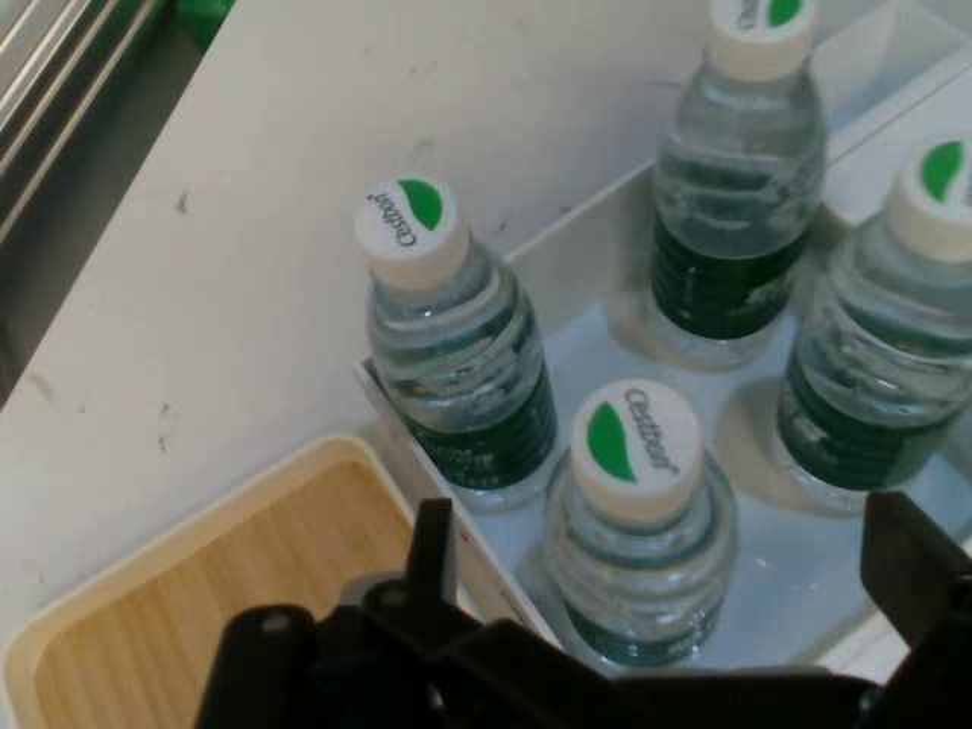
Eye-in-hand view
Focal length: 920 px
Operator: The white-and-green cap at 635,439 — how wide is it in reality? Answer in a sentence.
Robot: Width-wise, the white-and-green cap at 635,439 comes in at 32 mm.
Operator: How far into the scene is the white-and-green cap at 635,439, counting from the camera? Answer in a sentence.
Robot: Relative to the camera, the white-and-green cap at 635,439 sits at a depth of 223 mm.
